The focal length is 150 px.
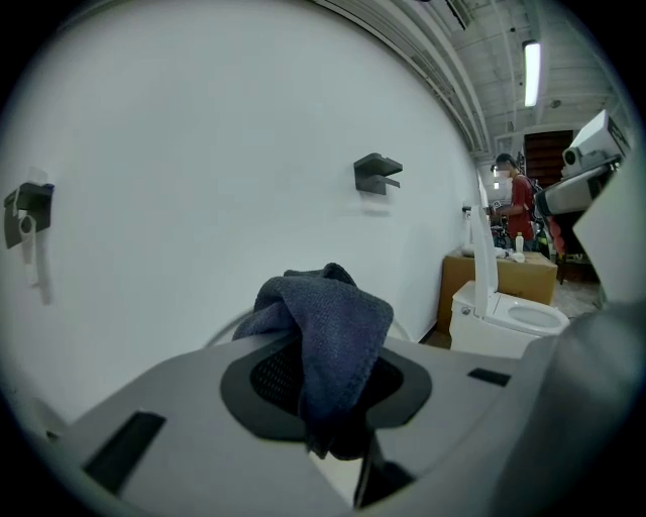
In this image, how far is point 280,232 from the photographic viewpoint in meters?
0.368

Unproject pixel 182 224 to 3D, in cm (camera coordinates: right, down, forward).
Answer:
(-29.7, -6.7, 25.2)

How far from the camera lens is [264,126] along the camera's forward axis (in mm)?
315

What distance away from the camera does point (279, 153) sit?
0.345 meters

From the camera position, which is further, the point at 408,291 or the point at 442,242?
the point at 442,242

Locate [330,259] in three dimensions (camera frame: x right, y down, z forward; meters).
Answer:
(0.025, 0.008, 0.450)

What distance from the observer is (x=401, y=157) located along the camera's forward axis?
2.027 ft

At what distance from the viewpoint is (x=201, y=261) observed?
10.99 inches

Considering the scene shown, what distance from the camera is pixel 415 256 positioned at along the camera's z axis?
0.721 metres

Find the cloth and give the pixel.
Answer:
[328, 343]

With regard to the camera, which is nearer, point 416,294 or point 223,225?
point 223,225

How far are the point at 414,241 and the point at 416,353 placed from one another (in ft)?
2.549

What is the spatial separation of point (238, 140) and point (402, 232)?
688 mm

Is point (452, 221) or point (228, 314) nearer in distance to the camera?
point (228, 314)

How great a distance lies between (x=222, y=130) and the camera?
264 mm

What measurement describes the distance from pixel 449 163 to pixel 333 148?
57.21 inches

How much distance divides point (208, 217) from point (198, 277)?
0.132m

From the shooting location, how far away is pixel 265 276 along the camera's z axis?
0.357 m
